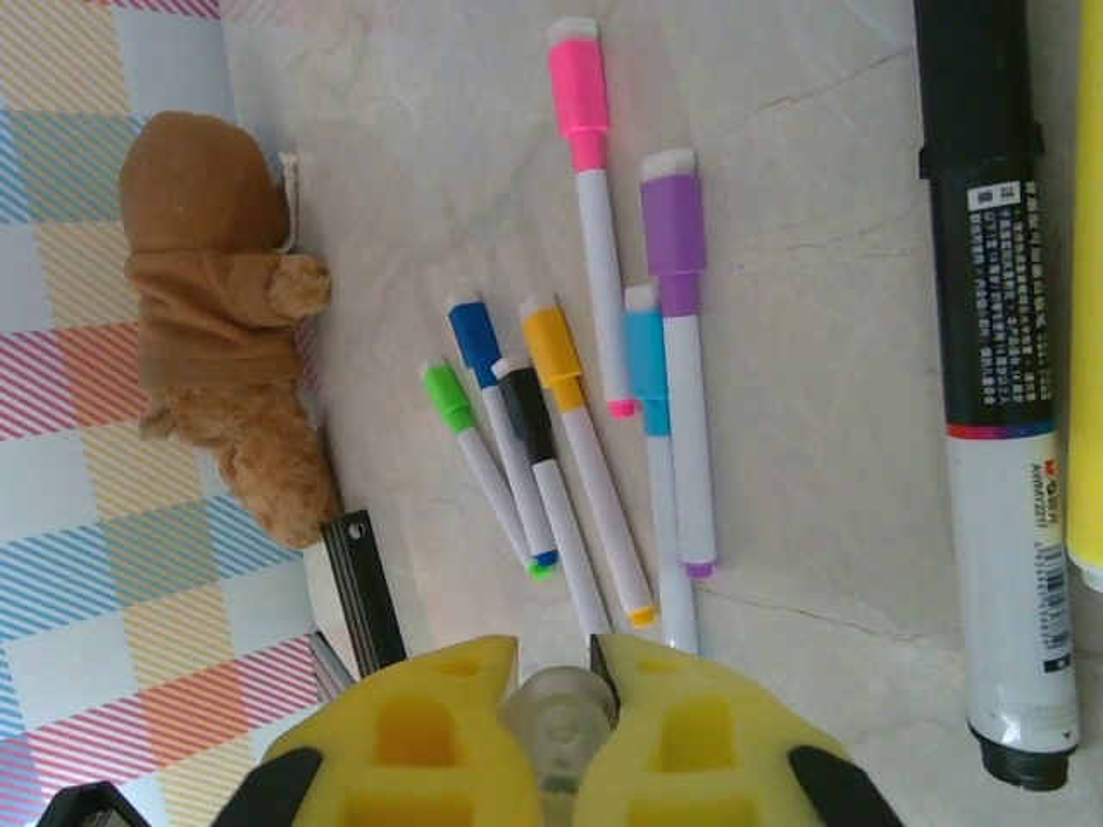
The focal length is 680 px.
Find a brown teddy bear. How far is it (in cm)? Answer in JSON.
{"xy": [224, 300], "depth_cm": 43.1}
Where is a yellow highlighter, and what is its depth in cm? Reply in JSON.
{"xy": [542, 317], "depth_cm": 22.6}
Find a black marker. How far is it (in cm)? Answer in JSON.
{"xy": [983, 133], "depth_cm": 10.6}
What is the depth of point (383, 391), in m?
0.392
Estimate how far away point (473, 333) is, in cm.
26.7
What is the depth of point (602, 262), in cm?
19.7
